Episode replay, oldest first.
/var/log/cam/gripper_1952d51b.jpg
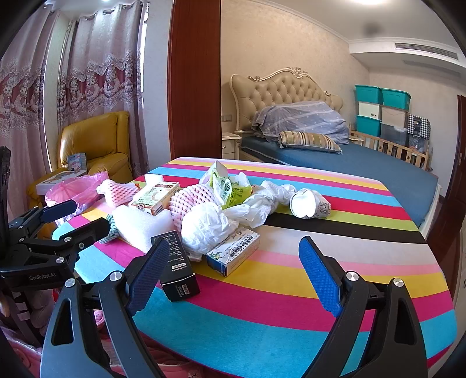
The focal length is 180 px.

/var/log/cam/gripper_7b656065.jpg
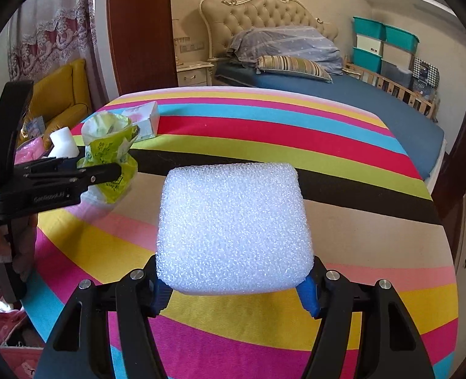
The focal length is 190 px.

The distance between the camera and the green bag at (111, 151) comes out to 16.1 centimetres.
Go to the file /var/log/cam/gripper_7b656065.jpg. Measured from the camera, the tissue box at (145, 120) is 24.0 centimetres away.
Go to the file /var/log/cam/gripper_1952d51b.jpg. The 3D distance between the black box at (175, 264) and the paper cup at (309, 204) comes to 22.5 centimetres.
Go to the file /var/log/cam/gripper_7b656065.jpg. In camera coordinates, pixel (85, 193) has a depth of 19.2 centimetres.
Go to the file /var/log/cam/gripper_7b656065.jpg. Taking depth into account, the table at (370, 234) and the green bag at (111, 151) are 27.4 centimetres apart.
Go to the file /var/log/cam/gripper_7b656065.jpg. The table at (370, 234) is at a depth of 14.5 centimetres.
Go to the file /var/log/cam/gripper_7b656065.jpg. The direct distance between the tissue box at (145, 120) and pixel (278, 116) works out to 22.0 centimetres.
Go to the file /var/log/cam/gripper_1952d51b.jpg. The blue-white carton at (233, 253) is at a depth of 21.2 centimetres.
